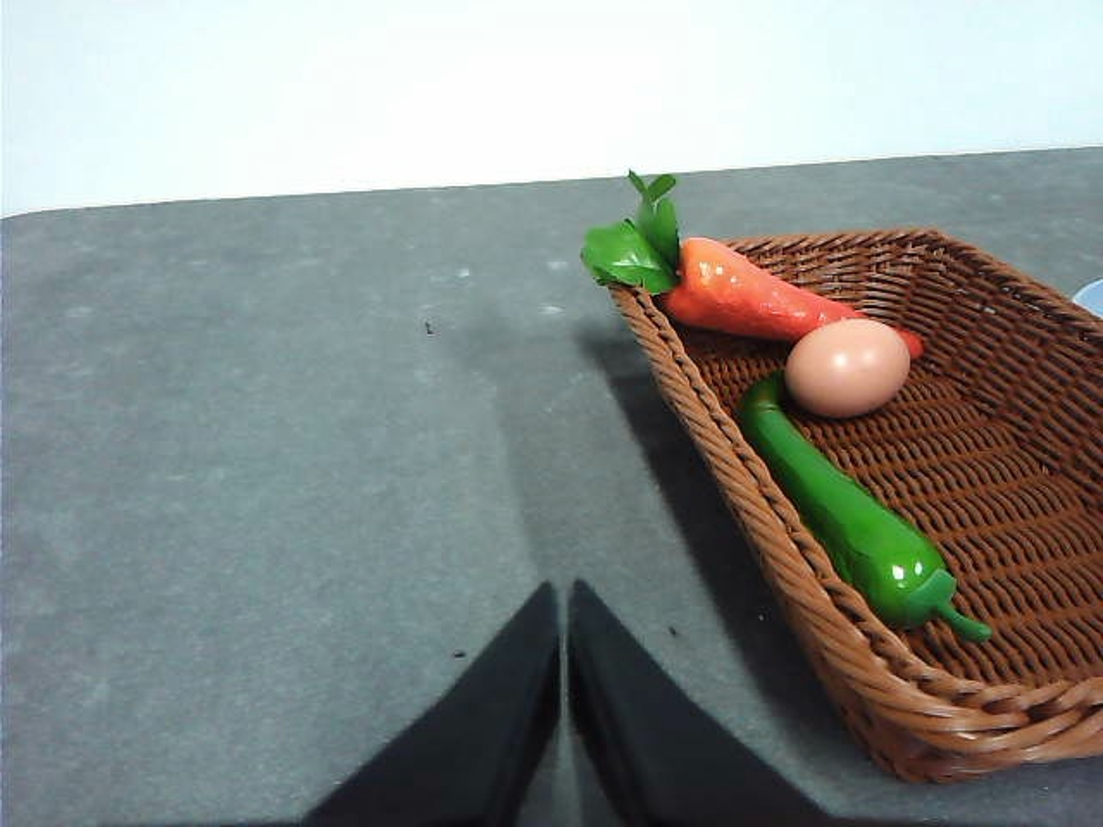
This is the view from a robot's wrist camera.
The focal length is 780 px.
Is a gripper opening of 0.08 m wide enough to fit around the egg? (Y/N) -> Y
In the wrist camera's frame, what's the left/right, up/down and forward/back translation from the green pepper at (x=883, y=555) to the basket at (x=986, y=448)? Answer in metres. Roughly is fine. -> Right: 0.09 m / up: 0.03 m / forward: 0.10 m
If we moved the egg instead of the camera, which way sideways would it need to go to be horizontally centred in the photo? -> Left
Tell me whether the egg needs to go down or up in the image to reach the green pepper. -> Down
